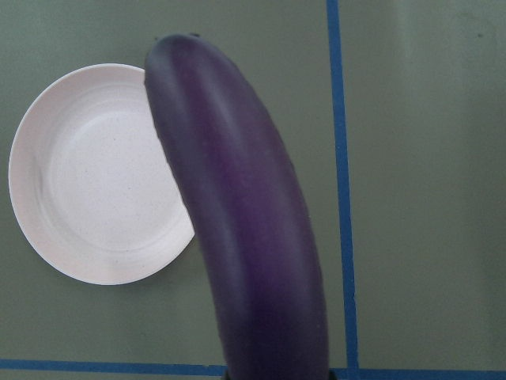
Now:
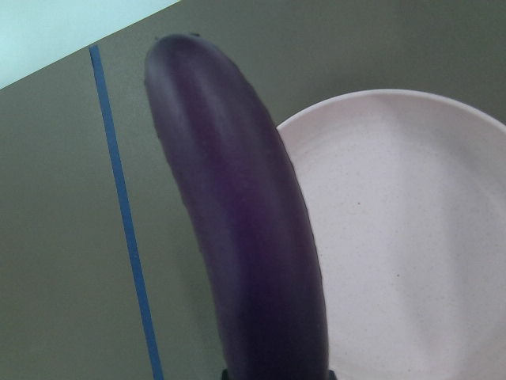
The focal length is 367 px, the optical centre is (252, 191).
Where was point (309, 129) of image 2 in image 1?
[86, 83]
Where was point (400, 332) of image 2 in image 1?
[126, 228]
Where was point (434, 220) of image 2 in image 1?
[156, 156]
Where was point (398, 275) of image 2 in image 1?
[130, 190]
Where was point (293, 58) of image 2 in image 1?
[93, 36]
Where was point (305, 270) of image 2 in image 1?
on the gripper
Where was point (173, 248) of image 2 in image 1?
out of view
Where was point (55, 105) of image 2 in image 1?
out of view
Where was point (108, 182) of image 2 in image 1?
out of view
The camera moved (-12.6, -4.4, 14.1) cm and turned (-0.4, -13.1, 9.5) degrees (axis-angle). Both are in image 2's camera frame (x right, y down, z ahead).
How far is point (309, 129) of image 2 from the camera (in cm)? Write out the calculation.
Match in image 1: (86, 83)
Lens distortion: small
Corrected for the turn = (86, 83) rotated by (0.4, 13.1, -9.5) degrees = (164, 109)
Disparity in x = 164 - 309 = -145 px
Pixels from centre = 164 - 252 = -88 px
Depth = (focal length * move right - pixels from centre * move ahead) / disparity = (367 * (-12.6) - (-88) * 14.1) / (-145) = (-4624.2 - (-1240.8)) / (-145) = -3383.4 / (-145) = 23.3 cm
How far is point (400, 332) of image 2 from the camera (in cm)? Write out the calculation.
Match in image 1: (126, 228)
Lens distortion: small
Corrected for the turn = (126, 228) rotated by (0.4, 13.1, -9.5) degrees = (221, 236)
Disparity in x = 221 - 400 = -179 px
Pixels from centre = 221 - 252 = -31 px
Depth = (focal length * move right - pixels from centre * move ahead) / disparity = (367 * (-12.6) - (-31) * 14.1) / (-179) = (-4624.2 - (-437.1)) / (-179) = -4187.1 / (-179) = 23.4 cm
